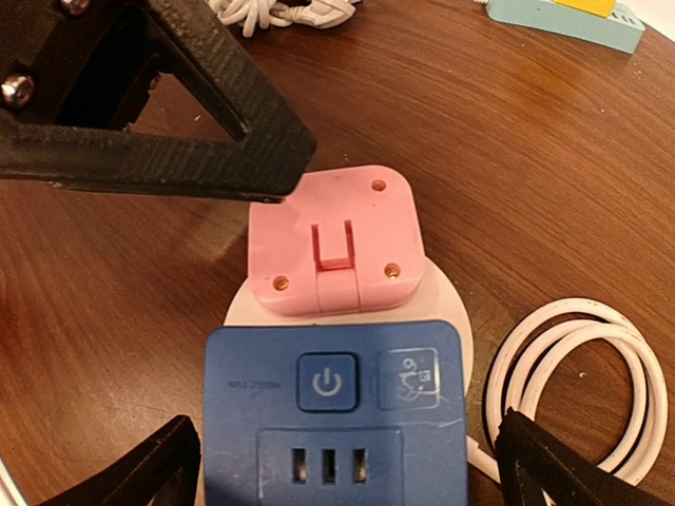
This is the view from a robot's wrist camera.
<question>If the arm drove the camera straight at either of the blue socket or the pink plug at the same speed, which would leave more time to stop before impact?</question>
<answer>The pink plug</answer>
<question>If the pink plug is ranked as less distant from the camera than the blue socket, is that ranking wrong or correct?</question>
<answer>Wrong</answer>
